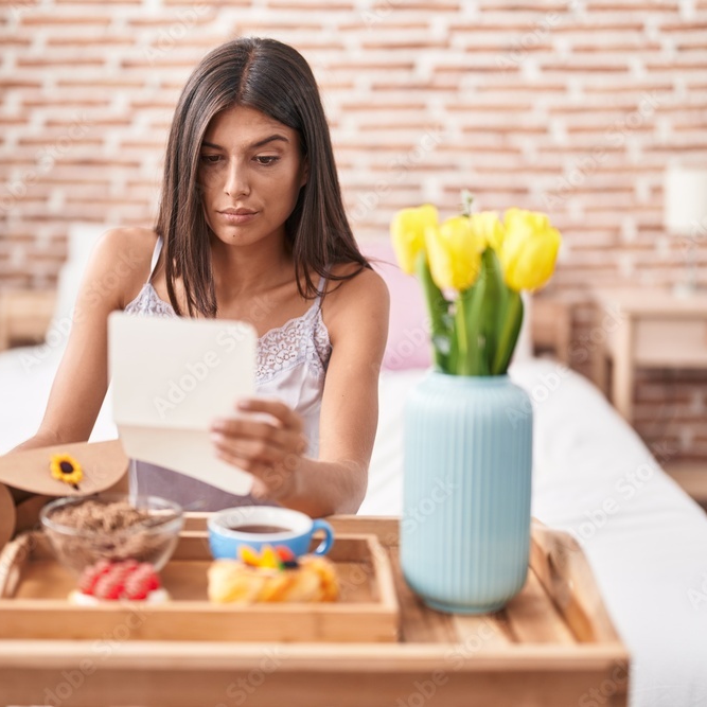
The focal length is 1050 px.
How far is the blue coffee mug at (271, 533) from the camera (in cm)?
103.1
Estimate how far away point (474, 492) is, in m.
0.967
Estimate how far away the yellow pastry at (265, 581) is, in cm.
93.0
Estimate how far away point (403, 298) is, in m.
2.885
